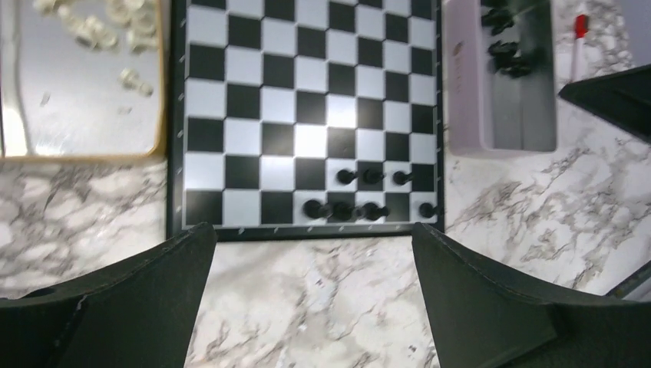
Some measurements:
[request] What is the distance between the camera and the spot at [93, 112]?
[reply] About 27.2 cm from the camera.
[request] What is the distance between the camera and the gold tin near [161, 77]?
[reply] About 27.6 cm from the camera.
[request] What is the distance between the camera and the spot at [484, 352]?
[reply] About 8.3 cm from the camera.
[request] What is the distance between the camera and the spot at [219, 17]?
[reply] About 29.4 cm from the camera.
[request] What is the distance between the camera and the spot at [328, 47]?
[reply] About 32.7 cm from the camera.
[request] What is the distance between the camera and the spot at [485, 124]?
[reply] About 40.7 cm from the camera.
